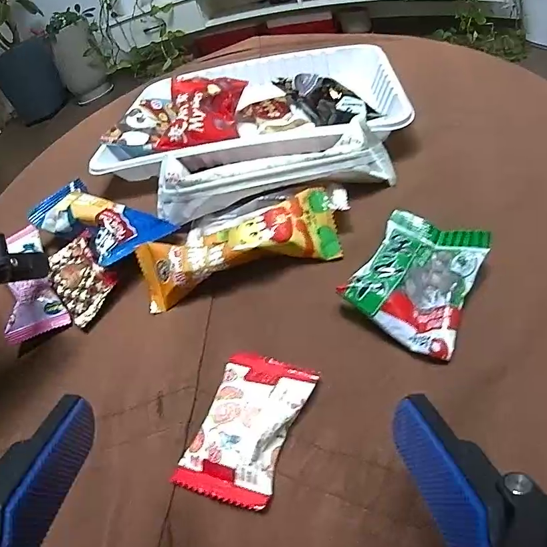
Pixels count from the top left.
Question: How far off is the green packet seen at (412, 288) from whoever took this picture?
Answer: Approximately 7.6 in.

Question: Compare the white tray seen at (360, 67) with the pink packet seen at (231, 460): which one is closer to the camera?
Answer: The pink packet.

